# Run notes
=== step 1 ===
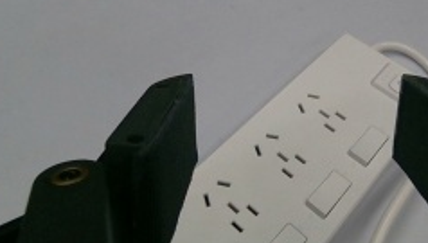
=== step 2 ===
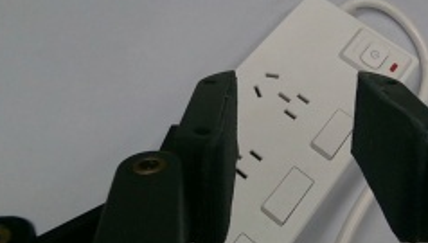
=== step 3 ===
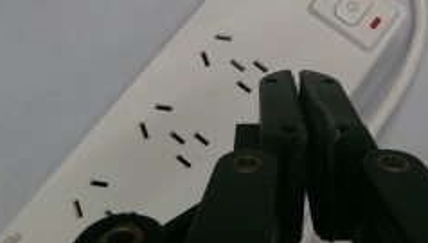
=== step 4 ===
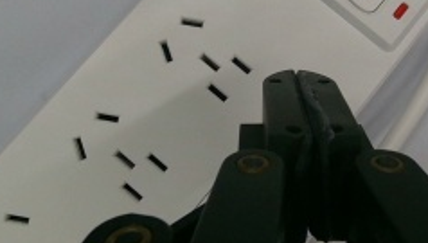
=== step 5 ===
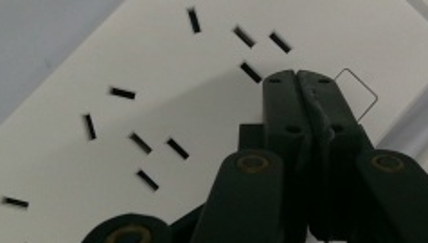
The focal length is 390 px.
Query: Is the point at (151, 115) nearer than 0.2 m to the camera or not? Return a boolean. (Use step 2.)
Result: false
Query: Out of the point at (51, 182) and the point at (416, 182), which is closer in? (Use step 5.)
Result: the point at (416, 182)
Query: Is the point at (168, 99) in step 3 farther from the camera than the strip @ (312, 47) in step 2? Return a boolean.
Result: false
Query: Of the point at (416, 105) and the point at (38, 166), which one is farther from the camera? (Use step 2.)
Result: the point at (38, 166)
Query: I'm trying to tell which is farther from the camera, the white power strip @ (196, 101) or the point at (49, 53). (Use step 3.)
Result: the point at (49, 53)
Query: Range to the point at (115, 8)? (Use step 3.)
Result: 0.224 m
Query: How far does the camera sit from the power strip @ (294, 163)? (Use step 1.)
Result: 0.238 m
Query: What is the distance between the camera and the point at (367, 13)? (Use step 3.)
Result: 0.181 m
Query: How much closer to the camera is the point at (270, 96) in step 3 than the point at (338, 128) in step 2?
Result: 0.119 m
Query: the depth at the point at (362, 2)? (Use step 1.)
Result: 0.349 m
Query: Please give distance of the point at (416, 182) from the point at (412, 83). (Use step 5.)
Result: 0.056 m
